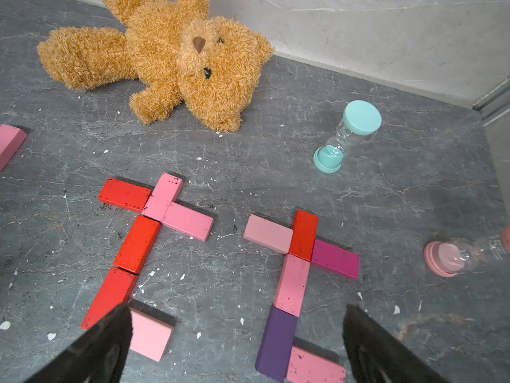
In the plane at right angles to the fingers, the tool must move to align with the purple block located at x=276, y=341 by 0.038 metres right and 0.151 metres down.
In the gripper's forward direction, the gap from the tips to the purple block located at x=276, y=341 measures 0.078 metres.
